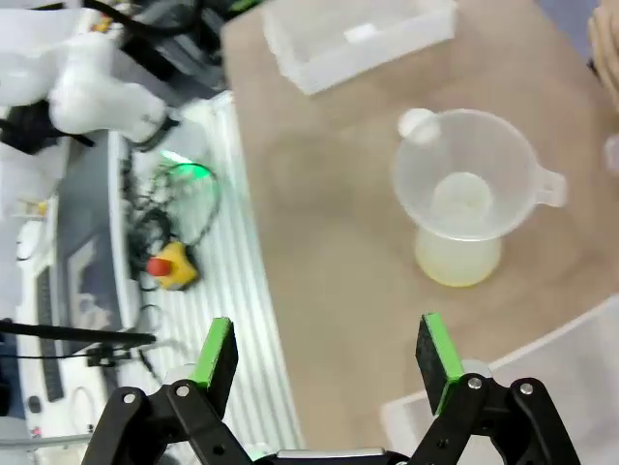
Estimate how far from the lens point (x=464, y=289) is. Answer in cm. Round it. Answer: 39
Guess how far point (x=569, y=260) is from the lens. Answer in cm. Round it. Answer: 35
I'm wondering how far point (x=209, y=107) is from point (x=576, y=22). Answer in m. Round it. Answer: 1.89
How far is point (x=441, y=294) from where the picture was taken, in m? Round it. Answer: 0.40
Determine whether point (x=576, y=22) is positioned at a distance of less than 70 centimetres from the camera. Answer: no
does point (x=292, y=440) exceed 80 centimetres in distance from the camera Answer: no
